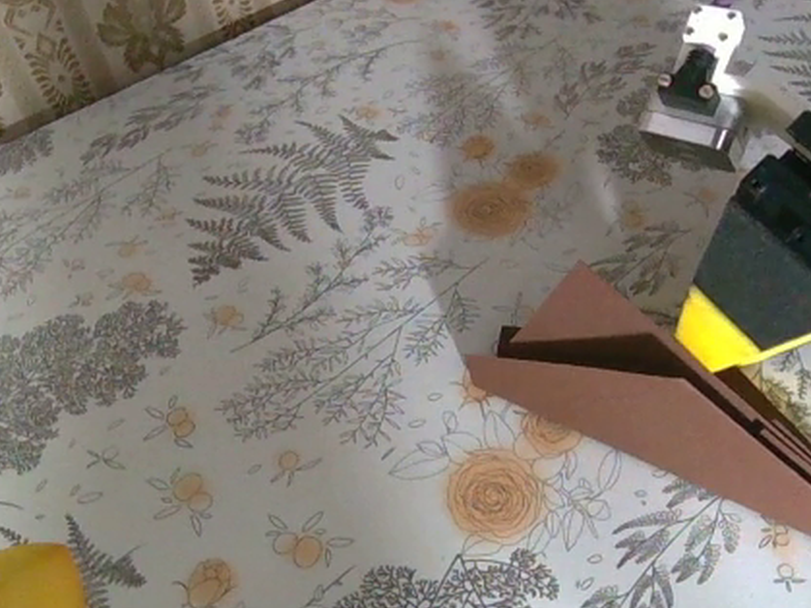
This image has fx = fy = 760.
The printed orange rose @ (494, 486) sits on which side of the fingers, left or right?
Right.

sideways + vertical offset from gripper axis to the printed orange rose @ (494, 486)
Right by 19 millimeters and down by 133 millimeters.

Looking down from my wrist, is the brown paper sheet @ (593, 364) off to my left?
Nope.

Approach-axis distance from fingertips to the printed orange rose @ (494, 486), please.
177 millimeters.

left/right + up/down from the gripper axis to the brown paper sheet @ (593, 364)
Right by 58 millimeters and down by 84 millimeters.

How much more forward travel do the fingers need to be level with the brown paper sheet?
191 millimeters.

